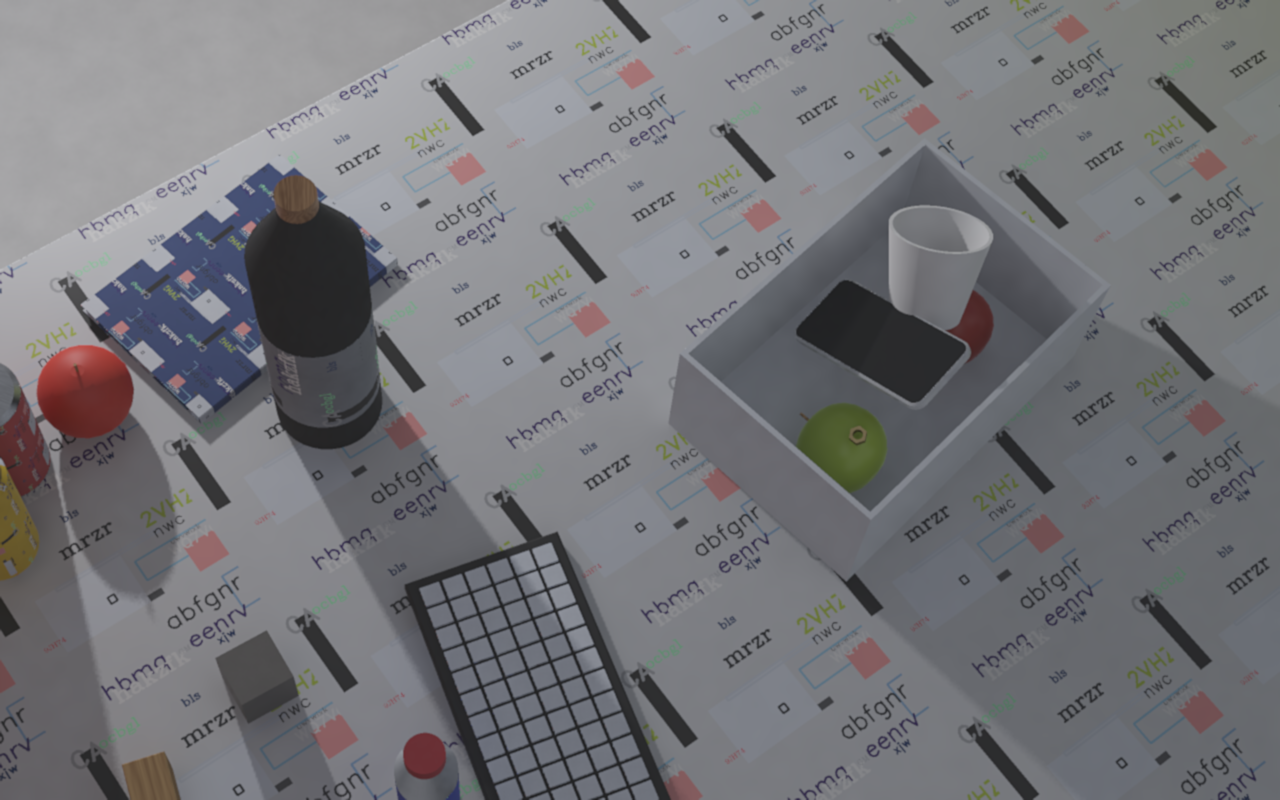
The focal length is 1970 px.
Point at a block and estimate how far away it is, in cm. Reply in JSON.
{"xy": [257, 676], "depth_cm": 148.0}
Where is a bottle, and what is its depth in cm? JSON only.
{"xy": [315, 317], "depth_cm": 143.2}
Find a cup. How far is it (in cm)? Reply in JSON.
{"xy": [934, 272], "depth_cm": 155.9}
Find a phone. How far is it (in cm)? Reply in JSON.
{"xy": [882, 344], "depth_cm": 158.6}
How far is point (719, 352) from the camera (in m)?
1.608
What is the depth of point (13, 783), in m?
1.474
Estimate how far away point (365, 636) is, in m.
1.546
